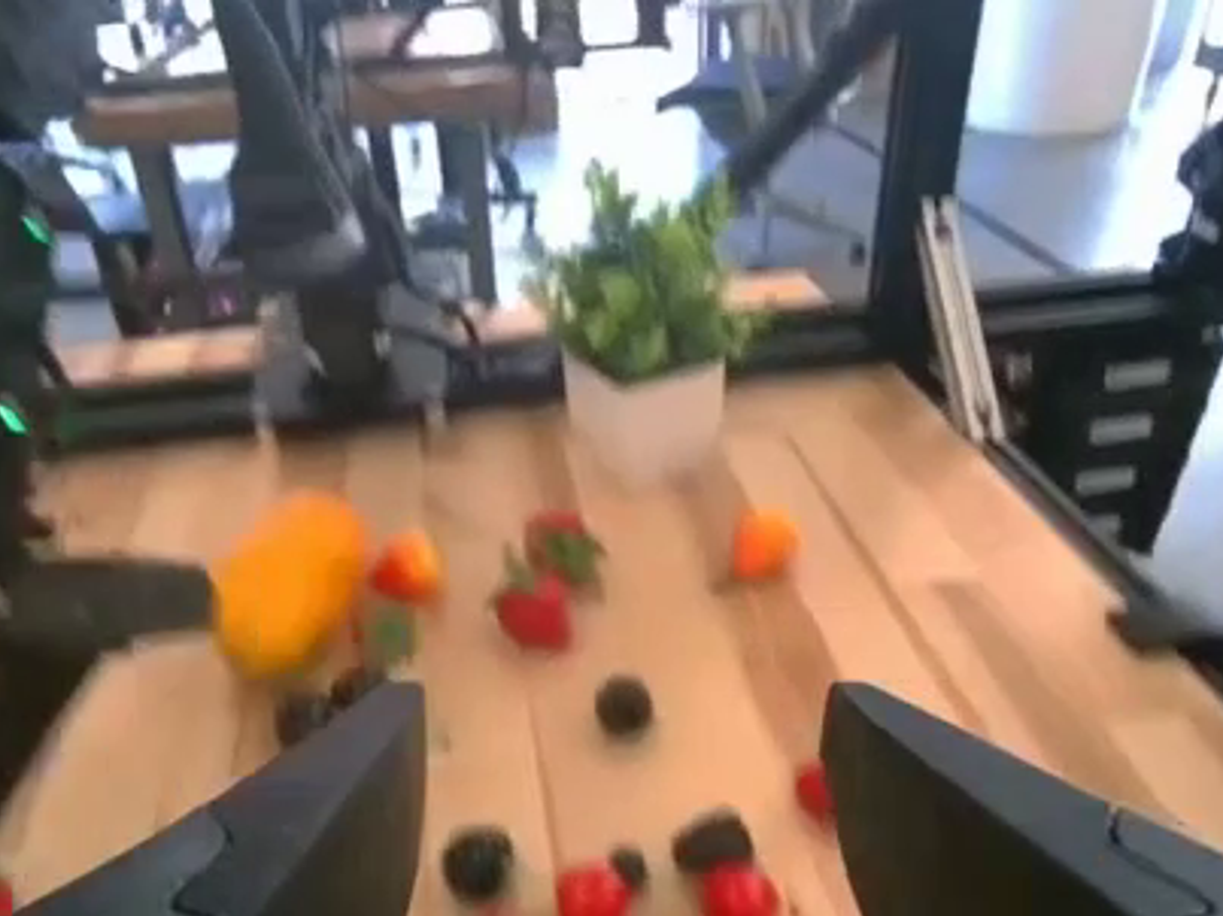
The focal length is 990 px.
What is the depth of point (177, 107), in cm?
162.2
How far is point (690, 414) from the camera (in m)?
0.523
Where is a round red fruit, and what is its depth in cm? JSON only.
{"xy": [738, 893], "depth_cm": 30.8}
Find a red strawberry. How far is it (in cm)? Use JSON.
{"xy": [529, 605], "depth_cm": 43.1}
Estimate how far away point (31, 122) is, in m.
0.282
